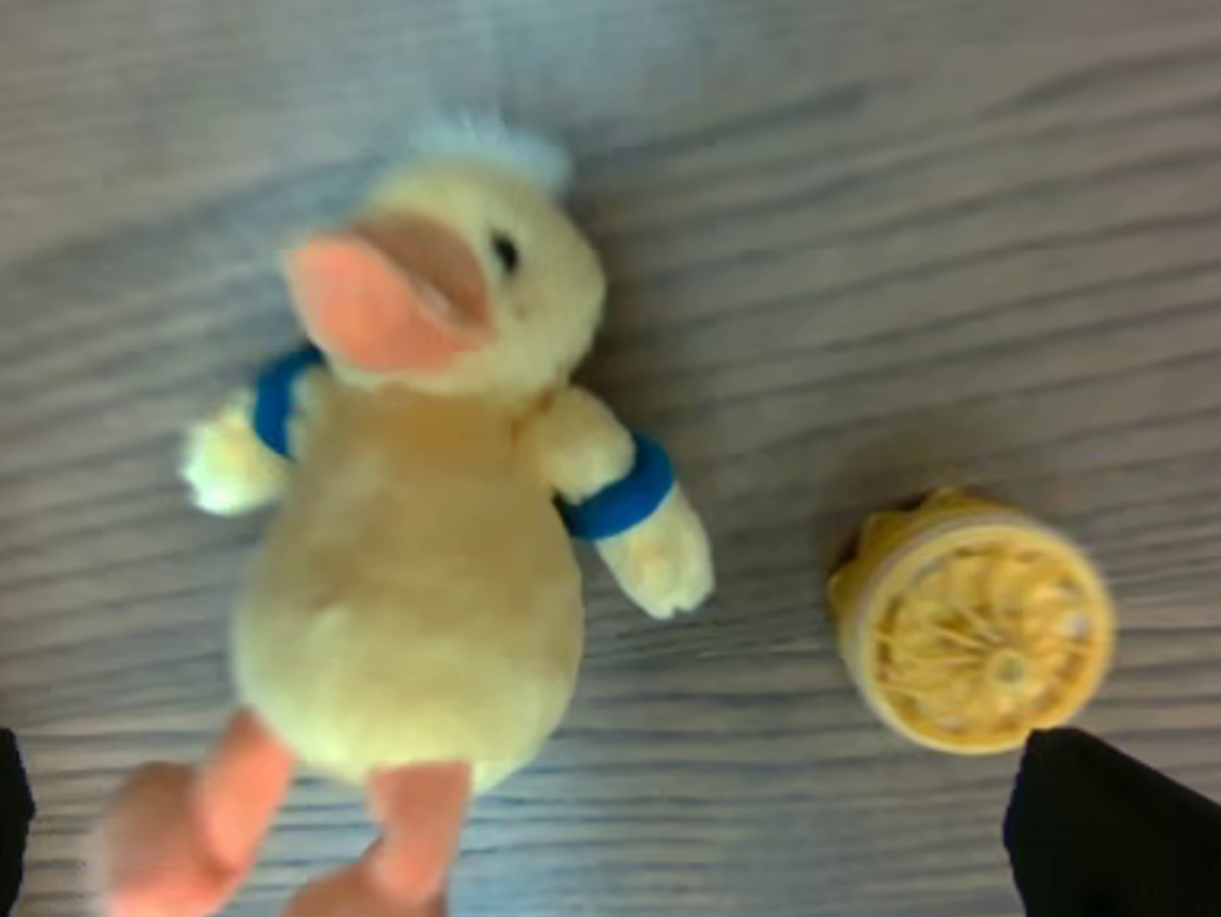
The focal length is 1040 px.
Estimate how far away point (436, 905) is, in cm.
16.4
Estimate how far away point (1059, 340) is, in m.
0.215
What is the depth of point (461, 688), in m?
0.164
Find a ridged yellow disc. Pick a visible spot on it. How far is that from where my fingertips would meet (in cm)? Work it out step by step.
Where the fingertips would meet: at (500, 791), depth ≈ 9.5 cm
Ridged yellow disc: at (970, 627), depth ≈ 20.5 cm
Forward = object depth - fingertip depth = 20.5 - 9.5 = 11.0 cm
Right of the fingertips ≈ 9.3 cm
Down from the fingertips ≈ 0.8 cm
Distance = sqrt(forward^2 + right^2 + down^2) = sqrt(11.0^2 + 9.3^2 + 0.8^2) = 14.4 cm
